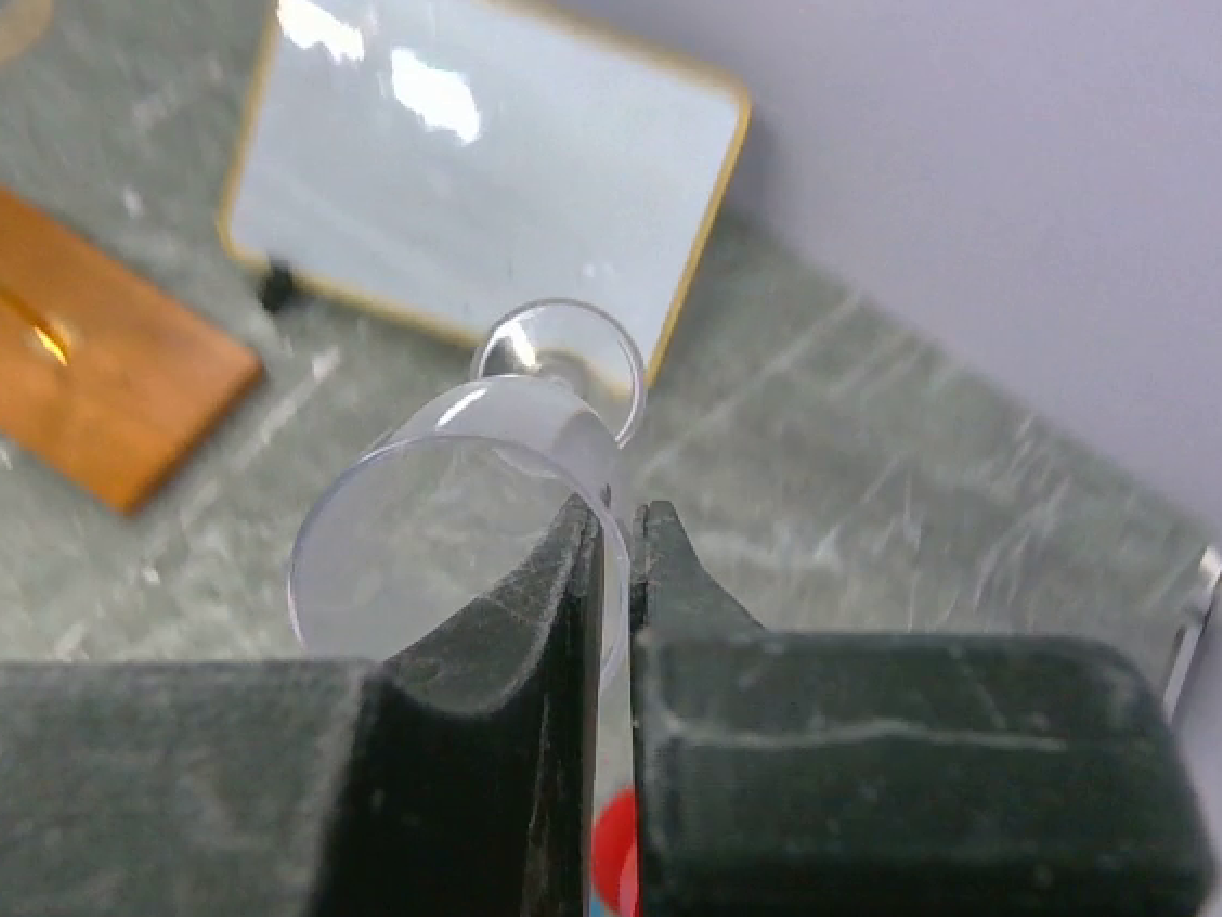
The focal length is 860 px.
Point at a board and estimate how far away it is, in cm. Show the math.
Location: (482, 168)
Edge pixels: (255, 82), (702, 247)
Size in pixels = sqrt((702 - 255)^2 + (247 - 82)^2) = 476 px
True size: about 29.8 cm
Depth = focal length * true size / size in pixels = 860 * 29.8 / 476 = 53.8 cm
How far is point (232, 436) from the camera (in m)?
0.535
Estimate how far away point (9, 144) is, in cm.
57.5
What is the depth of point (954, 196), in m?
0.538
